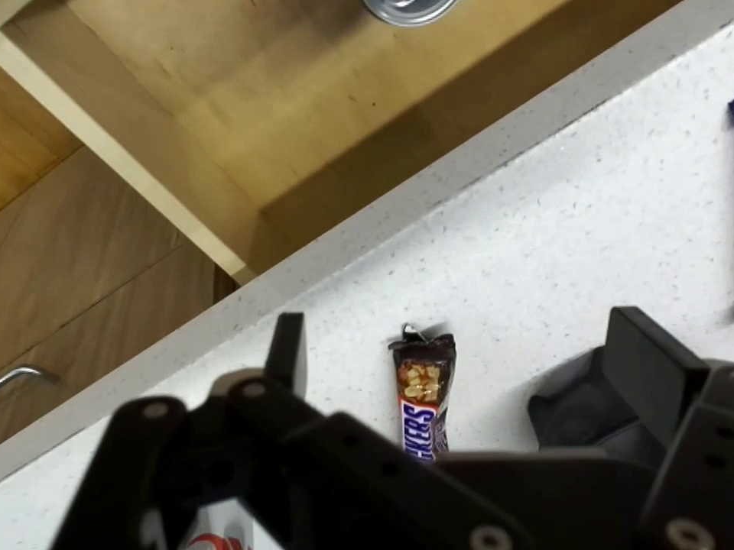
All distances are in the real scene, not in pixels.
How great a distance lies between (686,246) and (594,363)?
87 mm

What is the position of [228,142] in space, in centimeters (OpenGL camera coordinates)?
(-9.4, 9.1, -38.0)

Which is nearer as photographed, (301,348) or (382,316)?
(301,348)

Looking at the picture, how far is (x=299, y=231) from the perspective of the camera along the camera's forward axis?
42.8 cm

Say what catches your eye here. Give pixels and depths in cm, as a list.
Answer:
- black bowl (579,413): 34.3 cm
- countertop (537,244): 28.0 cm

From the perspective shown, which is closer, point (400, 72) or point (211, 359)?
point (211, 359)

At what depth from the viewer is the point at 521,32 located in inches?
14.45

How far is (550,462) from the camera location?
0.320ft

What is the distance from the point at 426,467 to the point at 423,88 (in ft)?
1.091

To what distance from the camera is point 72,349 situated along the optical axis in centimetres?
45.0

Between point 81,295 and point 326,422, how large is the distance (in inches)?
19.52

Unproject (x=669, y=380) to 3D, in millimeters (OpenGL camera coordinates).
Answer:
(70, -24, -132)

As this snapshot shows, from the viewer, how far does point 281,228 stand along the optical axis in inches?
16.71

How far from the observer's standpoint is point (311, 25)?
342 mm

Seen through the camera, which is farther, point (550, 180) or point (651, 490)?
point (550, 180)

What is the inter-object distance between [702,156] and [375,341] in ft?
0.592

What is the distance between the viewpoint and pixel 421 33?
0.357 m

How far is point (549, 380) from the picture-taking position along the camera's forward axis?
13.76 inches
